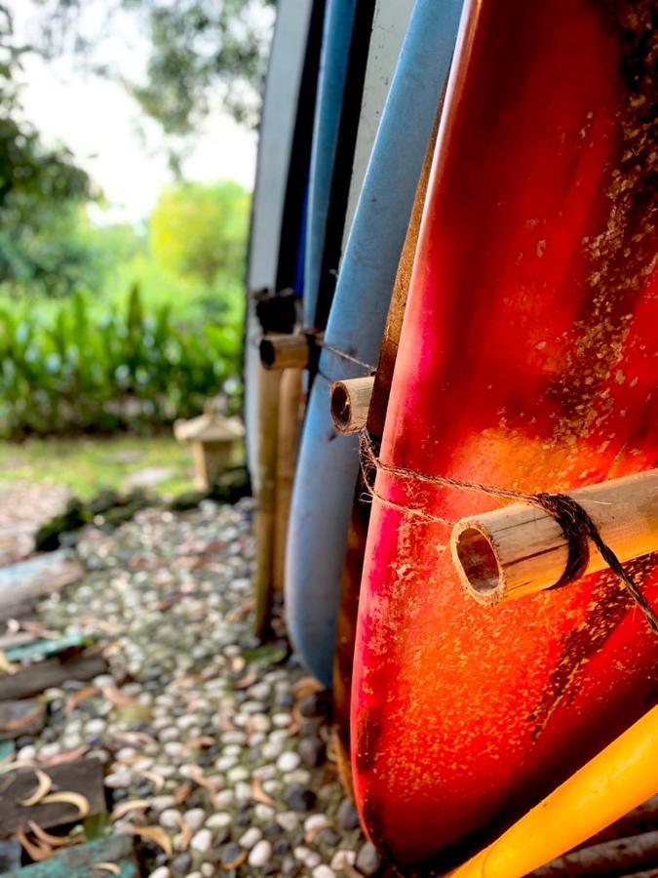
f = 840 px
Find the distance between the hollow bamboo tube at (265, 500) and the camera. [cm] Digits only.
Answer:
223.3
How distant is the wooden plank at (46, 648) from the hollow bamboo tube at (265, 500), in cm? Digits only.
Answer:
73.3
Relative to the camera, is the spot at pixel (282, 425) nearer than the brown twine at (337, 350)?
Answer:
No.
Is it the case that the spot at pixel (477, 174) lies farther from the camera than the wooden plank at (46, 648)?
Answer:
No.
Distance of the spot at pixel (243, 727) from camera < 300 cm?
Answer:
Yes.
